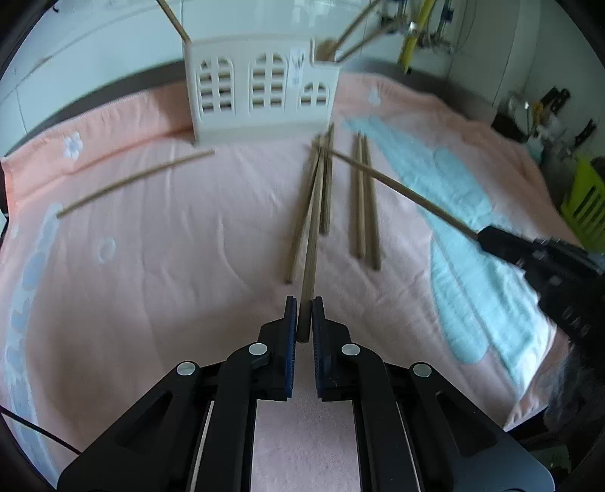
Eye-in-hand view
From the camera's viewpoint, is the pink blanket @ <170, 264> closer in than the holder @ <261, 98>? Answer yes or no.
yes
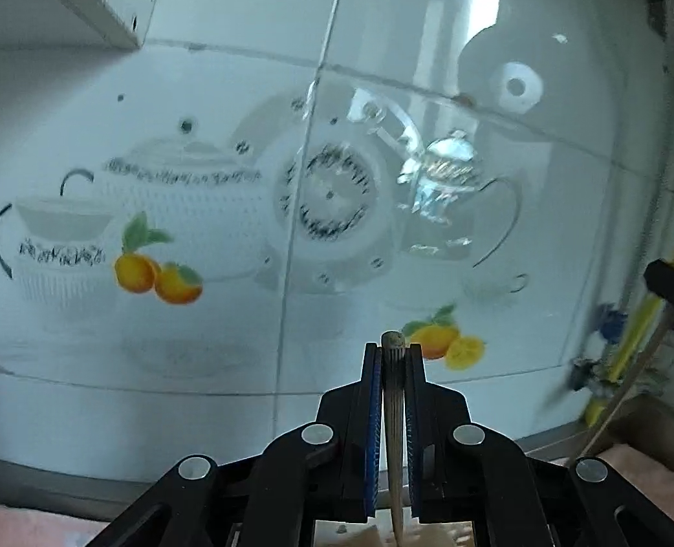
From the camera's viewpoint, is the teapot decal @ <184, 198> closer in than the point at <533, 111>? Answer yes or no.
yes
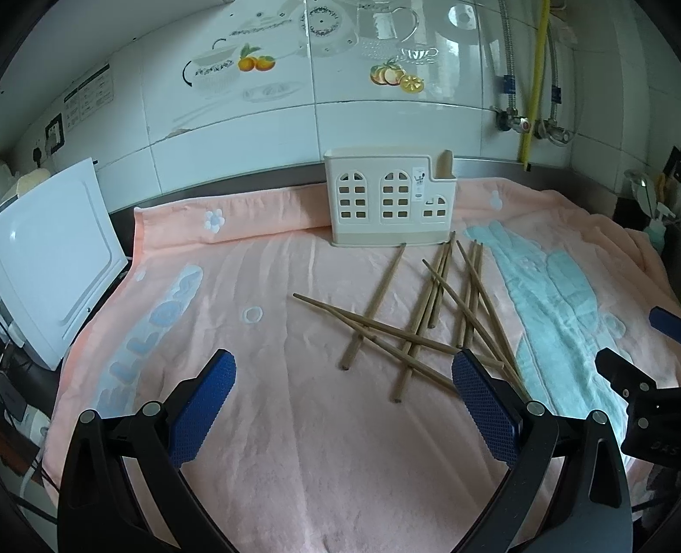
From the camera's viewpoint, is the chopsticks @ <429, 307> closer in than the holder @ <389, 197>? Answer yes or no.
yes
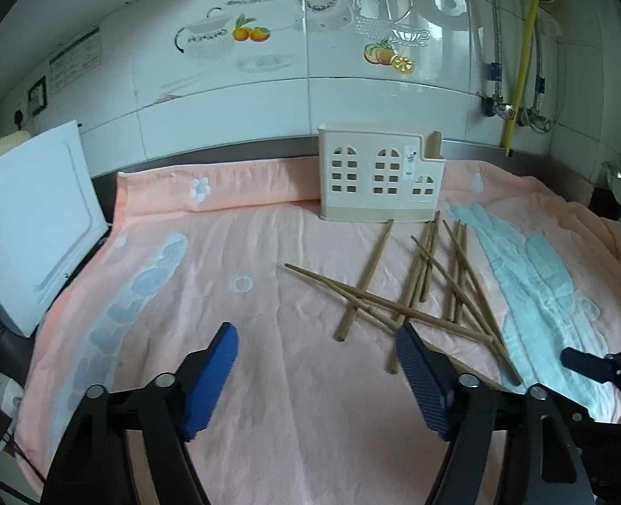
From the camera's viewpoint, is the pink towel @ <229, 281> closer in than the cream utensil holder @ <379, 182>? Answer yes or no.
yes
